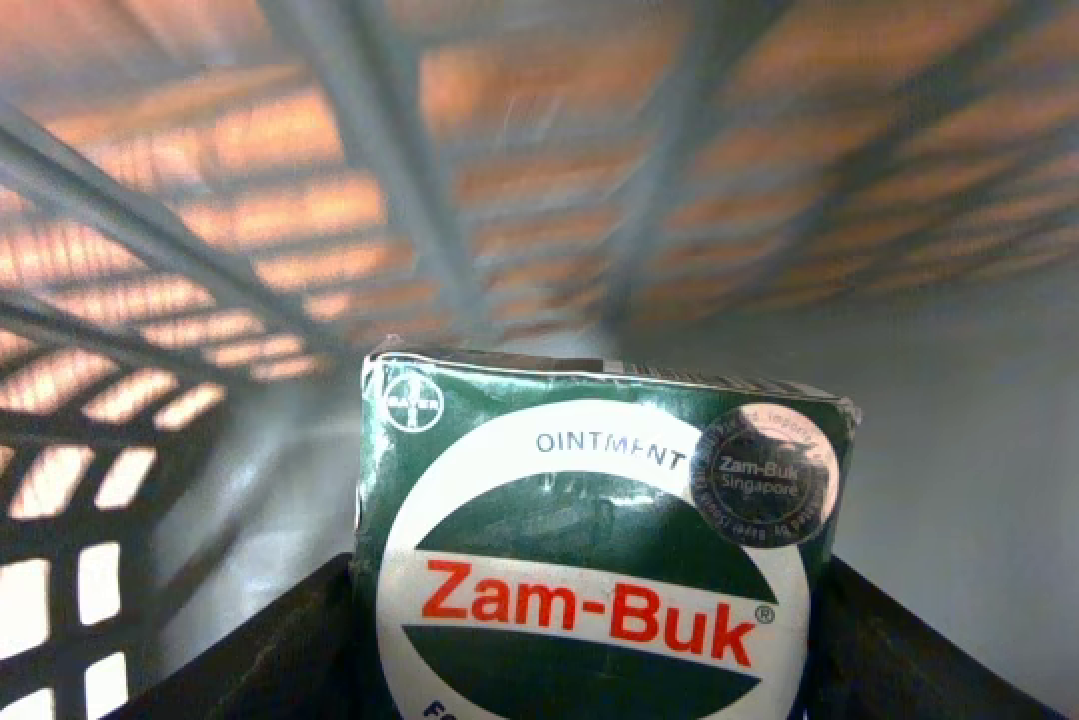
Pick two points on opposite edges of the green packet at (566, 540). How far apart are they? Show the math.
Physical span ≈ 5.8 cm
Edge pixels: (356, 530), (827, 554)
Apparent span = √((827 - 356)² + (554 - 530)²) = 472 px
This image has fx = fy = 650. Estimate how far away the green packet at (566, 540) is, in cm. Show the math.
Distance = focal length × physical span / apparent span = 650 × 5.8 / 472 = 8.0 cm
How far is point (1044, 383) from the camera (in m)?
0.229
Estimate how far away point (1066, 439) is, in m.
0.227
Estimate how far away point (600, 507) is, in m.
0.078
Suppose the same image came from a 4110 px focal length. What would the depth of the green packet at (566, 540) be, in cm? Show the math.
Distance = focal length × physical span / apparent span = 4110 × 5.8 / 472 = 50.5 cm
